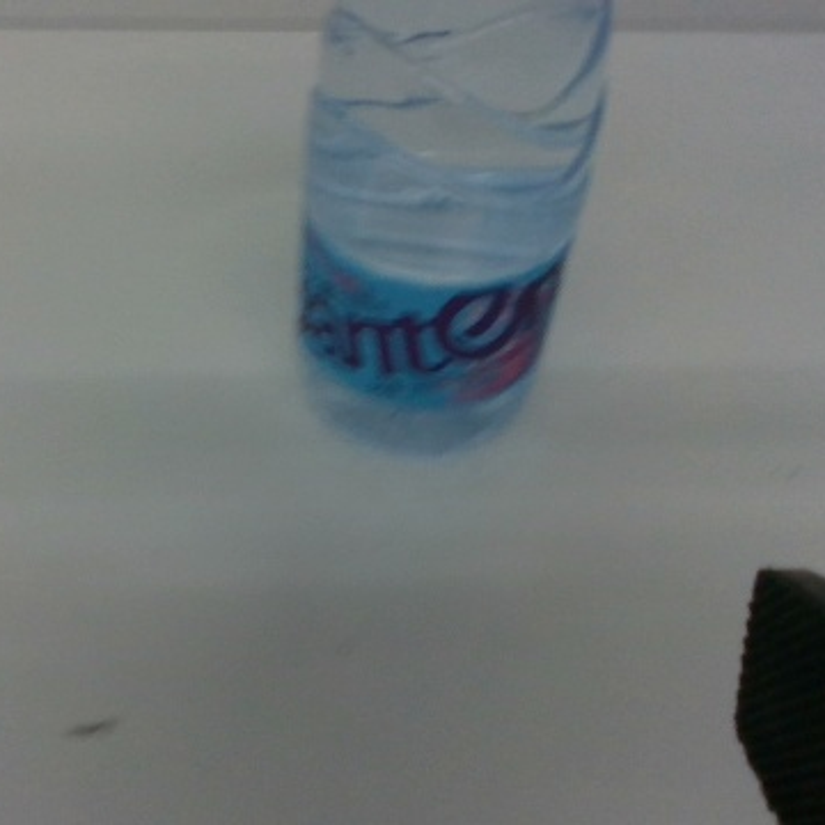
The gap from the gripper tips to the bottle is around 12.6 centimetres.
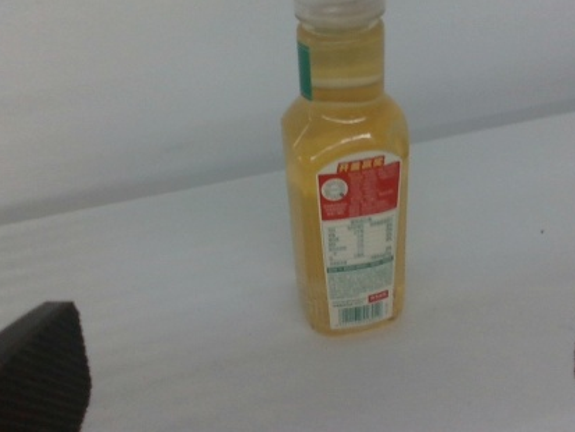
The gap from the gripper tips to the bottle is around 18.0 centimetres.
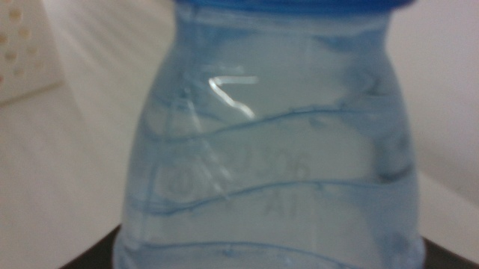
The gap from the gripper tips to the bottle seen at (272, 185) is around 10.6 centimetres.
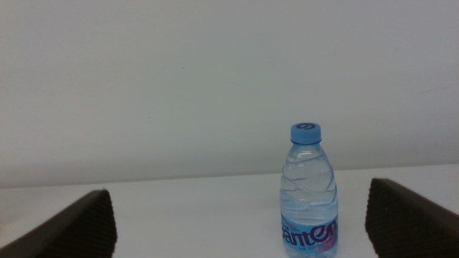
The gap from the gripper tips to the bottle is around 23.7 centimetres.
